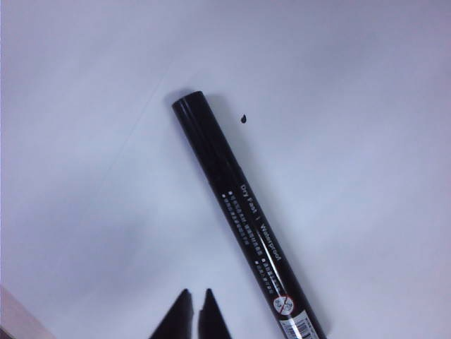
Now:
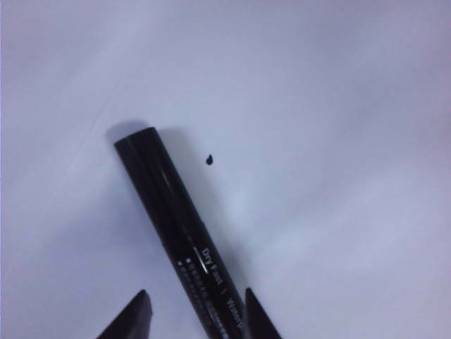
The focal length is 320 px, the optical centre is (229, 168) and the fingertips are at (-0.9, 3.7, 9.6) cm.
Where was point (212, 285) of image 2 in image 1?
[249, 213]
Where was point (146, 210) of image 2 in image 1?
[196, 154]
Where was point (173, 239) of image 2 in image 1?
[217, 178]
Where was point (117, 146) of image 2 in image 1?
[175, 105]
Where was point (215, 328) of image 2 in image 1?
[251, 246]
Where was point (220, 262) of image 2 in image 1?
[254, 197]
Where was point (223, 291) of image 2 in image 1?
[257, 218]
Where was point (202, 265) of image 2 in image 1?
[241, 197]
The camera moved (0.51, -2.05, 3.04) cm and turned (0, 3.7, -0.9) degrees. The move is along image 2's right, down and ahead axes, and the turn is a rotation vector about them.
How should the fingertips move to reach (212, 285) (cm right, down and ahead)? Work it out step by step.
Same point in image 1: (249, 213)
Lens distortion: small
Corrected for the turn = (249, 213) rotated by (0, -3.7, 0.9) degrees = (228, 213)
Disparity in y = 213 − 285 = -72 px
Pixels from centre = 213 − 168 = 45 px
Depth = (focal length × move down − pixels from centre × move ahead) / disparity = (320 × (-2.05) − 45 × 3.04) / (-72) = (-656 − 136.8) / (-72) = -792.8 / (-72) = 11.0 cm
Right of the camera = (x − centre x) × depth / focal length = (212 − 229) × 11.0 / 320 = -0.6 cm
Down from the camera = (y − centre y) × depth / focal length = (285 − 168) × 11.0 / 320 = 4.0 cm
From the fingertips = (right, down, depth) − fingertips = (-0.6, 4.0, 11.0) − (-0.9, 3.7, 9.6) = (0.3, 0.3, 1.4) cm
Is that point where the fingertips would close? maybe
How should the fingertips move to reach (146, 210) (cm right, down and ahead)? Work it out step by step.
Same point in image 1: (196, 154)
Lens distortion: small
Corrected for the turn = (196, 154) rotated by (0, -3.7, 0.9) degrees = (175, 153)
Disparity in y = 153 − 210 = -57 px
Pixels from centre = 153 − 168 = -15 px
Depth = (focal length × move down − pixels from centre × move ahead) / disparity = (320 × (-2.05) − (-15) × 3.04) / (-57) = (-656 − (-45.6)) / (-57) = -610.4 / (-57) = 10.7 cm
Right of the camera = (x − centre x) × depth / focal length = (146 − 229) × 10.7 / 320 = -2.8 cm
Down from the camera = (y − centre y) × depth / focal length = (210 − 168) × 10.7 / 320 = 1.4 cm
From the fingertips = (right, down, depth) − fingertips = (-2.8, 1.4, 10.7) − (-0.9, 3.7, 9.6) = (-1.9, -2.3, 1.1) cm
Is that point where the fingertips would close? no
